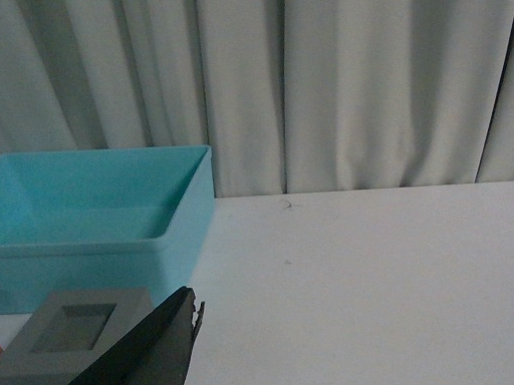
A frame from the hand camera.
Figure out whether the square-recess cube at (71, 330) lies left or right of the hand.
left
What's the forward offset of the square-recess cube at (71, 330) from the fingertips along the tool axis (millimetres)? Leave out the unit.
167
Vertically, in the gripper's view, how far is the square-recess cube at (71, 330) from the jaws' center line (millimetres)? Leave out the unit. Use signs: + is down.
203
